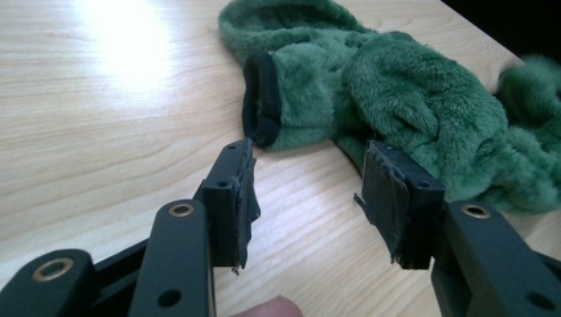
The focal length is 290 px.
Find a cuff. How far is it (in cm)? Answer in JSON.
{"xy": [261, 99], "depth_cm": 15.4}
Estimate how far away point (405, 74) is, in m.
0.151
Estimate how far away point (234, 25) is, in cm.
20.4
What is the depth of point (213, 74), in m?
0.184
